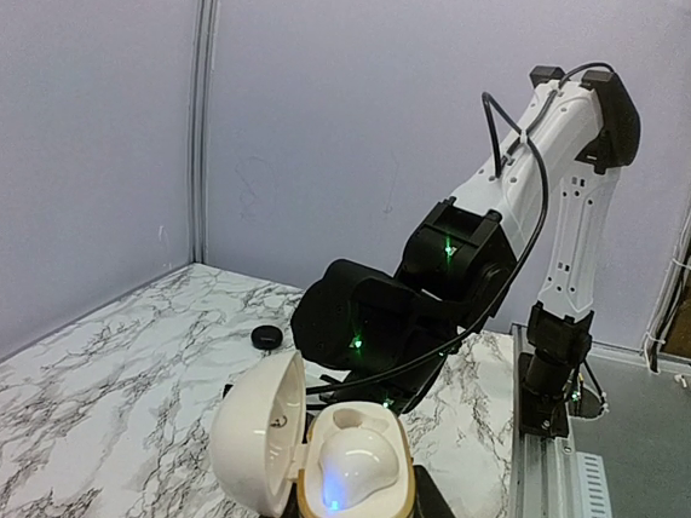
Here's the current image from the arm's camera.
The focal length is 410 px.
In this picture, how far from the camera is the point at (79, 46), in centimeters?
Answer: 52.4 cm.
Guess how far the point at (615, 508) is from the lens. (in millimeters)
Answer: 323 mm.
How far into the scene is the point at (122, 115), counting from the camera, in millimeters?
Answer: 661 mm.
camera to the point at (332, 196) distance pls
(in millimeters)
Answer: 802 mm.
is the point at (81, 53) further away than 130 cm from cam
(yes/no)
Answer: No.
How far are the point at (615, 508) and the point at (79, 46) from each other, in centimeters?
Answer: 100.0 cm.
